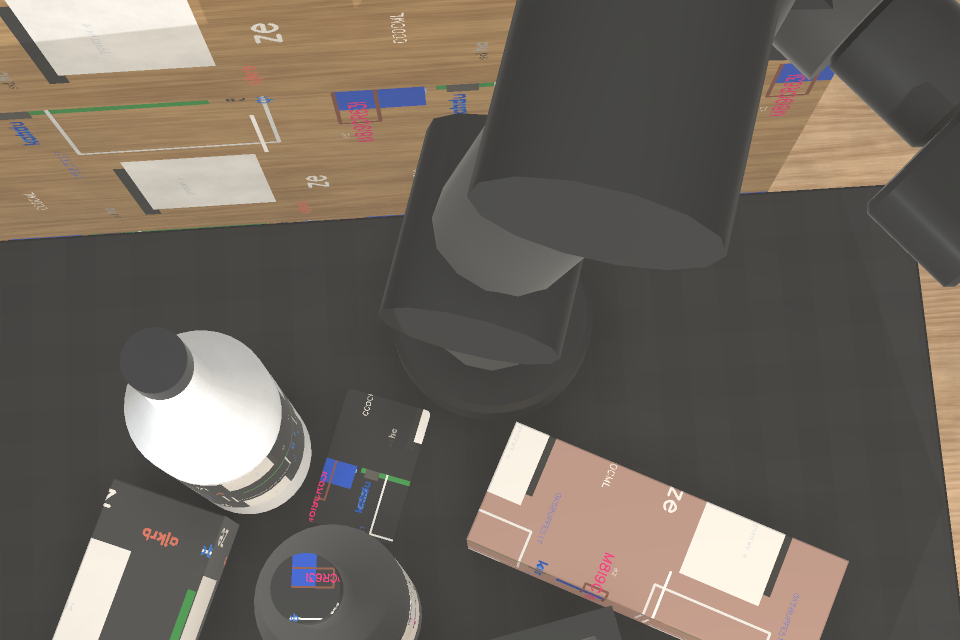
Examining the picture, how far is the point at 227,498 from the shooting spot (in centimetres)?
92.7

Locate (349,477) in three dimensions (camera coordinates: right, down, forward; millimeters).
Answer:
(-81, 97, 1017)

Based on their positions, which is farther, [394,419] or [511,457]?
[394,419]

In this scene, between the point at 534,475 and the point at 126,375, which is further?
the point at 534,475

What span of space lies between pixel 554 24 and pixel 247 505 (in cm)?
48.2

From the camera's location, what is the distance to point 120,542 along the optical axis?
3.125 ft

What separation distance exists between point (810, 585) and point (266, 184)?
709mm

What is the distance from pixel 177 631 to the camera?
94.2cm

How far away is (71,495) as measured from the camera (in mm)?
1017

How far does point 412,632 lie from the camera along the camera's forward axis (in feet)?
3.018

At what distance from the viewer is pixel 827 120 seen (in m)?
1.831

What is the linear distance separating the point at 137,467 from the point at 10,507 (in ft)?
0.266

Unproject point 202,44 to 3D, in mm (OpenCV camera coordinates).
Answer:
(-193, -192, 1146)

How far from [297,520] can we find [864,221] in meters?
0.405

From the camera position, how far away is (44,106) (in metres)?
1.244

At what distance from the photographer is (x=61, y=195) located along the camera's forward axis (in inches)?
57.54

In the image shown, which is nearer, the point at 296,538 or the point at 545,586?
the point at 296,538

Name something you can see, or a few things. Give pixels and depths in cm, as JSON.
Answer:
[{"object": "bottle", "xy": [213, 418], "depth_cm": 79.7}]
